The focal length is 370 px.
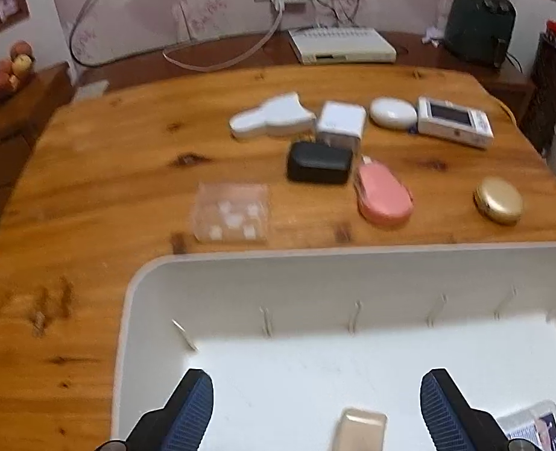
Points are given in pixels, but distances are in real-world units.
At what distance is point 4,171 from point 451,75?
1253mm

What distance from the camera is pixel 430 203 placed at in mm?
319

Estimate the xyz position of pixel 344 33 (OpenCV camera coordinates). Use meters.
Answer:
(0.213, -0.688, 1.173)

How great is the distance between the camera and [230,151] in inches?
14.62

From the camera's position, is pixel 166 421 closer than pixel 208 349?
Yes

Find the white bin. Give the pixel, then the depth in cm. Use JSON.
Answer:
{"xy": [433, 263], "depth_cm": 19.0}

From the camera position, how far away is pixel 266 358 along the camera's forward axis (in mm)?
231

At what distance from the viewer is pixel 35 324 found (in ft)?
0.833

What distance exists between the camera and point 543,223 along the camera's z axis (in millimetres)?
303

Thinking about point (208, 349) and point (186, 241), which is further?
point (186, 241)

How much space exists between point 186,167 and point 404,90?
29.8 cm

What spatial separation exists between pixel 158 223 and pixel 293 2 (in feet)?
4.040

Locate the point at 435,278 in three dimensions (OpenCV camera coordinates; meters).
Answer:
(0.091, 0.029, 0.200)

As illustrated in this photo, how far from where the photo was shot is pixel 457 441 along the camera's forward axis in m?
0.074

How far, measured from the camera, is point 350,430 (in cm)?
16.9

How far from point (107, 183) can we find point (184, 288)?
0.703 ft

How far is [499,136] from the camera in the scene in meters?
0.395

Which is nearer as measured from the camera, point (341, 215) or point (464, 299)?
point (464, 299)
